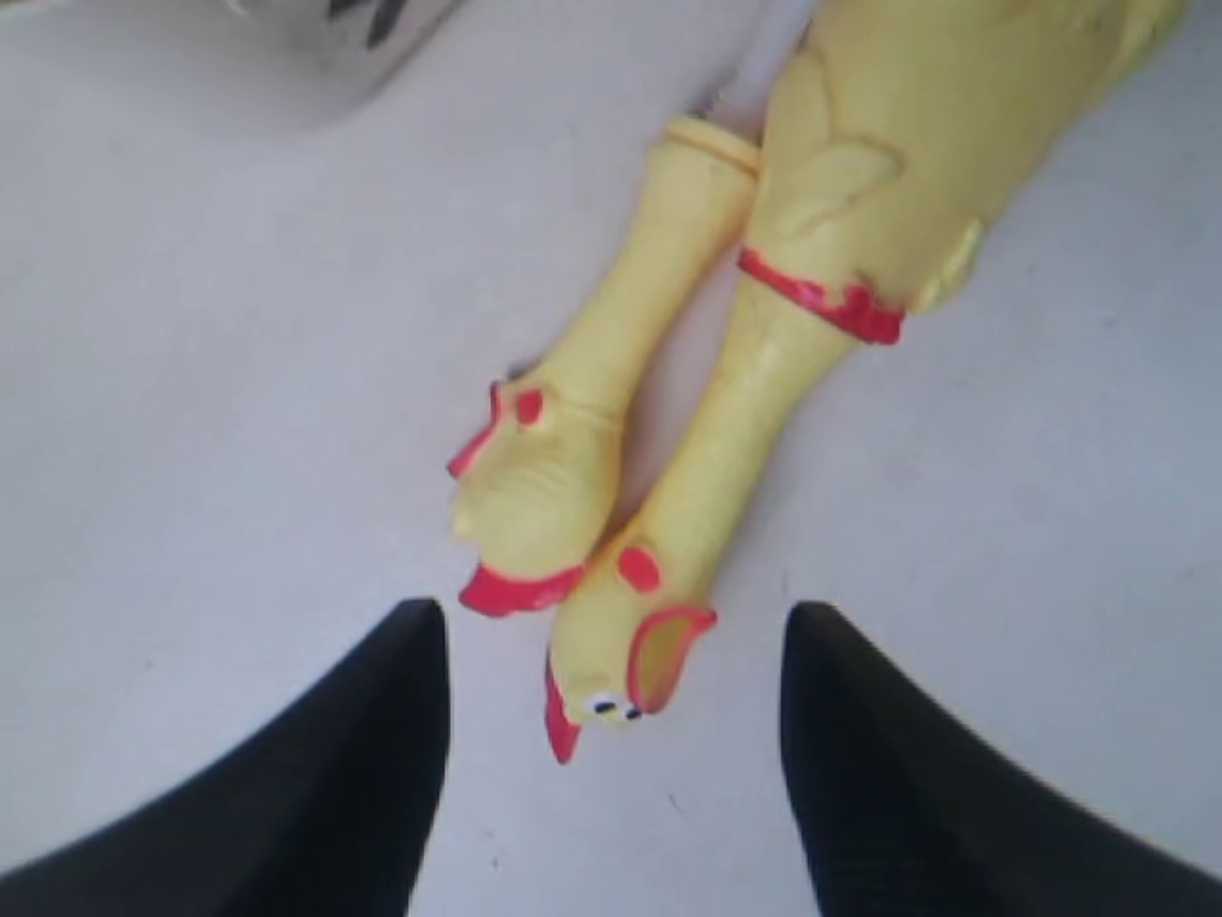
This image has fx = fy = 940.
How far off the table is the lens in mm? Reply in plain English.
The lens's height over the table is 307mm.

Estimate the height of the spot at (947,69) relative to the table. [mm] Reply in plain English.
Relative to the table, the height of the spot at (947,69) is 76mm.

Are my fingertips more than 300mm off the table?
No

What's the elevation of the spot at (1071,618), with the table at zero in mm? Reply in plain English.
The spot at (1071,618) is 0mm above the table.

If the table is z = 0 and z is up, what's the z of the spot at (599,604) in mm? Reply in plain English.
Measured up from the table, the spot at (599,604) is at 38mm.

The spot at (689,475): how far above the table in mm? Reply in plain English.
Relative to the table, the height of the spot at (689,475) is 39mm.

